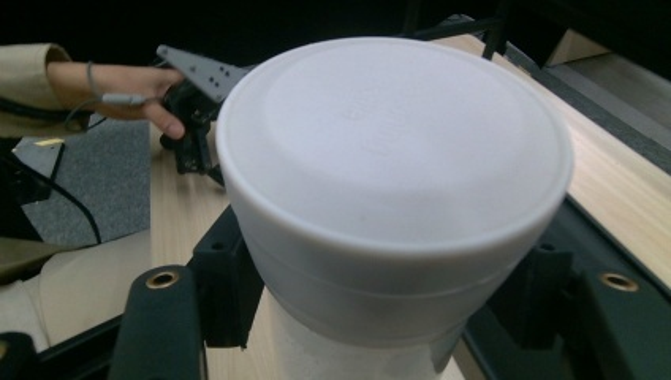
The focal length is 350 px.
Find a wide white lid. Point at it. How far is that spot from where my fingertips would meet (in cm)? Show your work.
Where the fingertips would meet: pixel (362, 209), depth ≈ 11.2 cm
Wide white lid: pixel (394, 148), depth ≈ 5.8 cm
Forward = object depth - fingertip depth = 5.8 - 11.2 = -5.4 cm
Right of the fingertips ≈ 0.1 cm
Down from the fingertips ≈ -1.4 cm
Total distance = sqrt(forward^2 + right^2 + down^2) = sqrt((-5.4)^2 + 0.1^2 + (-1.4)^2) = 5.6 cm
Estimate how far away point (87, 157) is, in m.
1.329
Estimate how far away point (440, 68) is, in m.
0.073
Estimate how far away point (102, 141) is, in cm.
139.5
